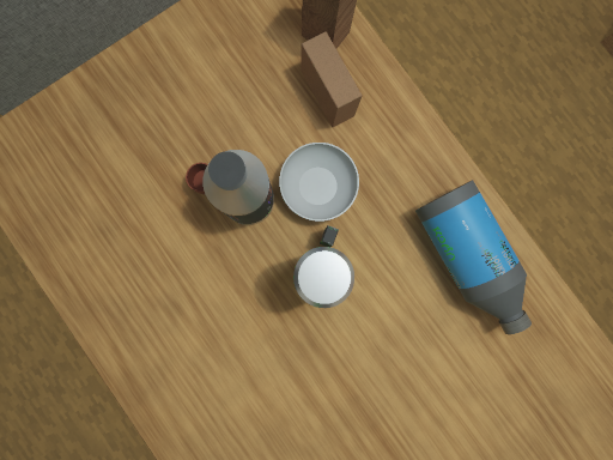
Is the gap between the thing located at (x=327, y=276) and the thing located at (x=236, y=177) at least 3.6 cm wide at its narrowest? Yes.
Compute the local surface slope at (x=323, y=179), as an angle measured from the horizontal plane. 0 degrees.
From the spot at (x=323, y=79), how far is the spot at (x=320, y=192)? 12.6 cm.
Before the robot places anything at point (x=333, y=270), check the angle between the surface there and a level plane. 0 degrees.
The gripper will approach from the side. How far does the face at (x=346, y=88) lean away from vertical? 90 degrees.
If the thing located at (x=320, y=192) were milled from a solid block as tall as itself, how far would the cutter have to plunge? 2.8 cm.
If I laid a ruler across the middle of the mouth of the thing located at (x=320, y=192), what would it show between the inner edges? 8.7 cm.
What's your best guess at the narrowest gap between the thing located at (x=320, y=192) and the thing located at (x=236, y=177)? 0.9 cm.
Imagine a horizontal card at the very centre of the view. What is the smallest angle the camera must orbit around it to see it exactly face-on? 5 degrees.
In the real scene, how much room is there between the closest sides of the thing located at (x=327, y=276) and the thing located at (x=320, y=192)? 3.3 cm.
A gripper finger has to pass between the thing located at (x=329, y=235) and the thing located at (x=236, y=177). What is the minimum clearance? 6.6 cm.
